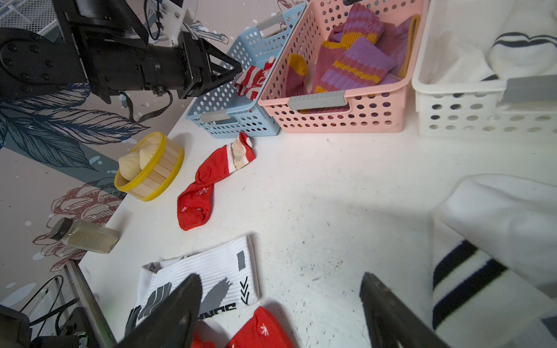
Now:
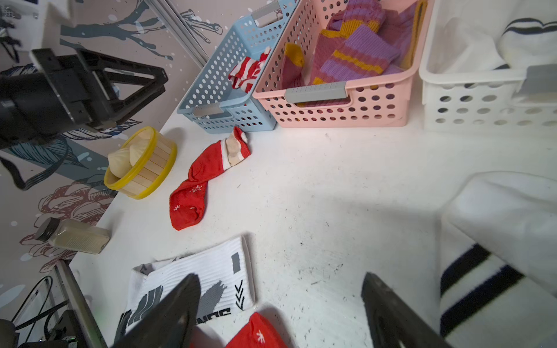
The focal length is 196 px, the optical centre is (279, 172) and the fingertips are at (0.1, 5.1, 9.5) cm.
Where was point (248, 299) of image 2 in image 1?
[253, 295]
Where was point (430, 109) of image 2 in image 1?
[423, 116]
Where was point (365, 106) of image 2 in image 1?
[364, 113]
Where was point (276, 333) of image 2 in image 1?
[279, 326]
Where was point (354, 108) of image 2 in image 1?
[353, 115]
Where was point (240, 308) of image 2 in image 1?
[245, 303]
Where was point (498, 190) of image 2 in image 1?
[487, 191]
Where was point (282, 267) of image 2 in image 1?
[285, 265]
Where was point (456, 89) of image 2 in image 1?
[446, 98]
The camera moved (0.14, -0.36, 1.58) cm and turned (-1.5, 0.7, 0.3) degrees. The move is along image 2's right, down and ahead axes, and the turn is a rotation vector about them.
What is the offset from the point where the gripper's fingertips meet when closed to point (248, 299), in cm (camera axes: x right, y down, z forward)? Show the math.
Same point in image 1: (253, 295)
Lens distortion: small
Without the rotation = (253, 295) rotated by (1.5, -0.7, -0.3) degrees = (252, 288)
Disparity in y = 288 - 299 = -11 px
Pixels from centre = 288 - 172 = 116 px
Depth = (focal length * move down - pixels from centre * move ahead) / disparity = (196 * (-0.36) - 116 * 1.58) / (-11) = (-70.56 - 183.28) / (-11) = -253.84 / (-11) = 23.1 cm
Right of the camera: about -3.6 cm
Down from the camera: about 14.1 cm
Offset = (right, down, depth) - fingertips = (-3.6, 14.1, 23.1) - (0.1, 5.1, 9.5) = (-3.7, 9.0, 13.6) cm
Between the fingers? no
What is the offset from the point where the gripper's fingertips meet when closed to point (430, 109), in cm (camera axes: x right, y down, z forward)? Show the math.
Same point in image 1: (423, 116)
Lens distortion: small
Without the rotation = (423, 116) rotated by (1.5, -0.7, -0.3) degrees = (420, 110)
Disparity in x = 420 - 430 = -10 px
Pixels from centre = 420 - 279 = 141 px
Depth = (focal length * move right - pixels from centre * move ahead) / disparity = (196 * 0.14 - 141 * 1.58) / (-10) = (27.44 - 222.78) / (-10) = -195.34 / (-10) = 19.5 cm
Right of the camera: about 15.0 cm
Down from the camera: about -5.9 cm
Offset = (right, down, depth) - fingertips = (15.0, -5.9, 19.5) - (0.1, 5.1, 9.5) = (14.9, -11.0, 10.0) cm
Between the fingers? no
